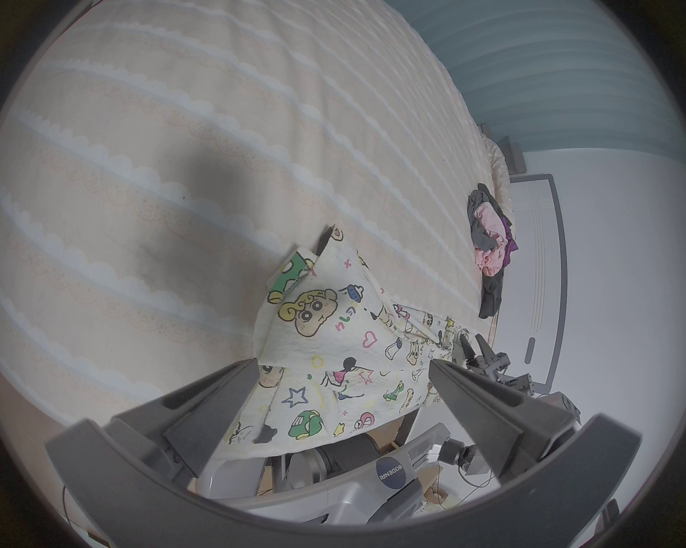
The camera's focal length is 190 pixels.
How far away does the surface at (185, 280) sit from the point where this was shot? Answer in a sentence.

The camera is separated from the surface at (185, 280) by 0.114 m.

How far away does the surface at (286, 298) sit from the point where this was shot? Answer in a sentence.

The camera is separated from the surface at (286, 298) by 0.144 m.

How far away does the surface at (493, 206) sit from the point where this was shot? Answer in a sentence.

The camera is separated from the surface at (493, 206) by 0.606 m.

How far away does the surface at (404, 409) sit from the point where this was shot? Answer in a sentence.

The camera is separated from the surface at (404, 409) by 0.293 m.

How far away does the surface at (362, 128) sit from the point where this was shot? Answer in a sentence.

The camera is separated from the surface at (362, 128) by 0.213 m.

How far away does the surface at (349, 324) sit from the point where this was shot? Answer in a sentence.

The camera is separated from the surface at (349, 324) by 0.183 m.

